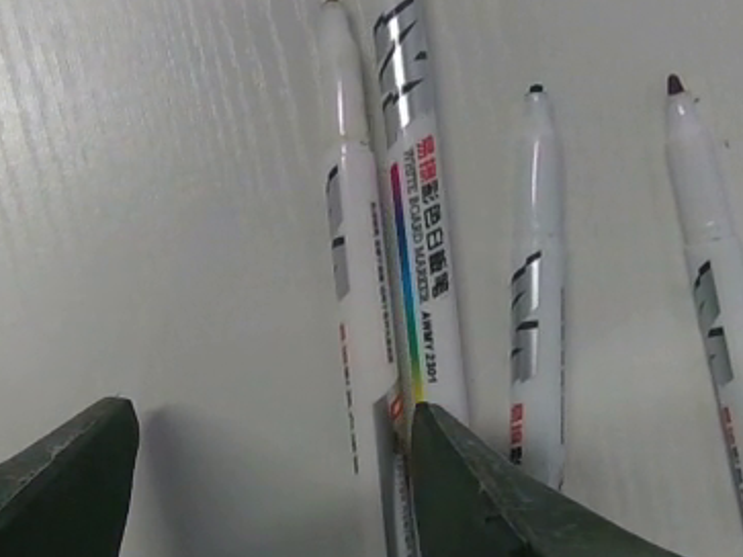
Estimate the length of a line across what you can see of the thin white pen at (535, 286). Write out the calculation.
Real size ≈ 1.0 cm
Endpoints: (510, 286), (563, 286)
Apparent size = 563 - 510 = 53 px
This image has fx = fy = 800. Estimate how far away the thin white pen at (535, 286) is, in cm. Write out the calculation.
Distance from the camera = focal length × real size / apparent size = 800 × 1.0 / 53 = 15.1 cm
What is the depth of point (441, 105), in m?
0.16
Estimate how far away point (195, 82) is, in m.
0.15
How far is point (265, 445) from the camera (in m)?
0.16
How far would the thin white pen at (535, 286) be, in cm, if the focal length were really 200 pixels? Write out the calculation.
Distance from the camera = focal length × real size / apparent size = 200 × 1.0 / 53 = 3.8 cm
